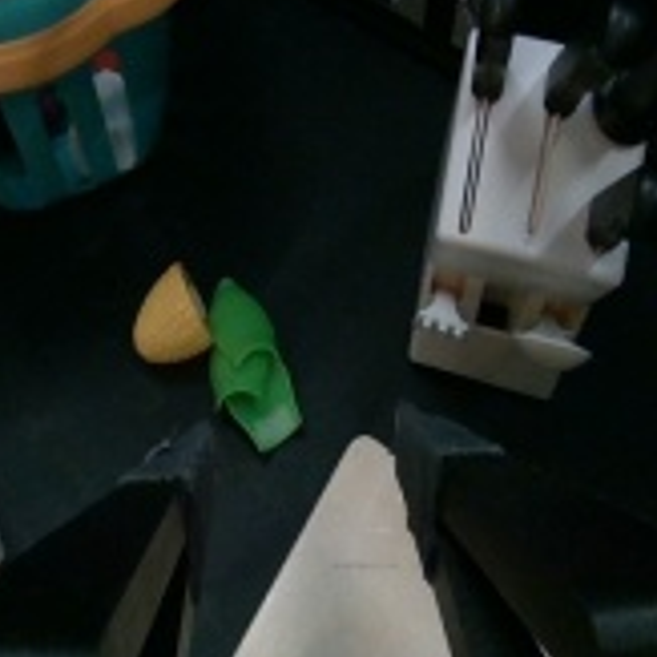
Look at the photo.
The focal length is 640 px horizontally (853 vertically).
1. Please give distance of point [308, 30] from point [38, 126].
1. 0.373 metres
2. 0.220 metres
2
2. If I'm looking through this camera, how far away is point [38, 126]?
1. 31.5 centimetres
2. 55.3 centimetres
1
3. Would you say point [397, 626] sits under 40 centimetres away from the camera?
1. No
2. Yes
2
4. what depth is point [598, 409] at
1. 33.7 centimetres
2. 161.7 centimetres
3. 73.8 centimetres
1
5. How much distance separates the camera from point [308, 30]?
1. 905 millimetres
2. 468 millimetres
2
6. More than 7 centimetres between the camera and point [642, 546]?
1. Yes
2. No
1
